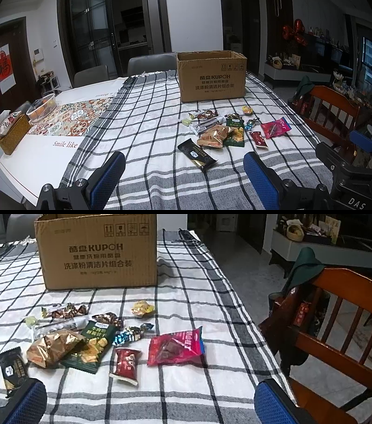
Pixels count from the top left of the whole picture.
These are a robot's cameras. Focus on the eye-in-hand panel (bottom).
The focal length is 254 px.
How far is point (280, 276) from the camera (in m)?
2.27
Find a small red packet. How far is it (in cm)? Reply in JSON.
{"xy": [126, 365], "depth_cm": 30.1}
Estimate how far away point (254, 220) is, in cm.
297.8
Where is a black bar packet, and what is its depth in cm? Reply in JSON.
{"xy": [14, 369], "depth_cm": 29.9}
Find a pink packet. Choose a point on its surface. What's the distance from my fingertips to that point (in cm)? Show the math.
Where the fingertips would meet: pixel (152, 375), depth ~ 12.9 cm
Pink packet: pixel (175, 347), depth ~ 32.4 cm
Ahead = object depth - fingertip depth = 32.4 - 12.9 = 19.5 cm
Right of the fingertips ~ 3.1 cm
Down from the fingertips ~ 1.9 cm
Straight-line distance = sqrt(ahead**2 + right**2 + down**2) = sqrt(19.5**2 + 3.1**2 + 1.9**2) = 19.8 cm
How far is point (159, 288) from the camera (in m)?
0.51
